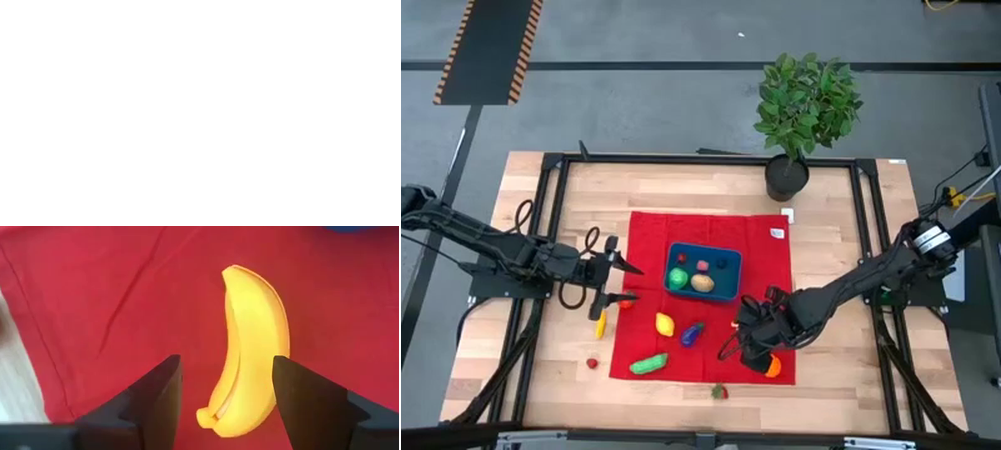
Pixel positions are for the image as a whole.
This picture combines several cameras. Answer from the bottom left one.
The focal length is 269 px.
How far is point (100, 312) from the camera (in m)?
0.168
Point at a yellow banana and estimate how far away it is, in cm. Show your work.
Pixel: (248, 352)
Opposite edges: (233, 436), (261, 277)
Size in the image = sqrt((261 - 233)**2 + (436 - 277)**2) = 161 px
Physical size ~ 8.7 cm
Depth = focal length * physical size / size in the image = 269 * 8.7 / 161 = 14.5 cm
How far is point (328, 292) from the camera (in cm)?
16.2
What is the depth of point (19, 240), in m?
0.169
